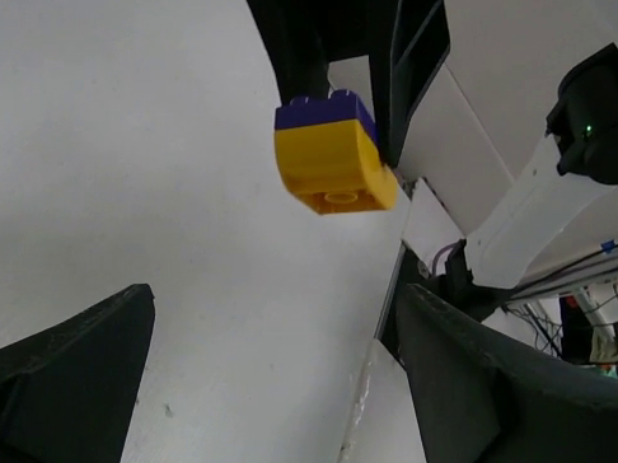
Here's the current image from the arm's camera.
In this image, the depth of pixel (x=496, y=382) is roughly 7.8 centimeters.
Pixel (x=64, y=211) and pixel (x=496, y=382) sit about 35.7 centimeters from each other.
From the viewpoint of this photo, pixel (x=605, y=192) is 42.8 centimeters away.
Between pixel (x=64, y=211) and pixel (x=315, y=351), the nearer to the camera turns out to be pixel (x=64, y=211).
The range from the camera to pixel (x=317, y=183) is 17.8 centimeters.
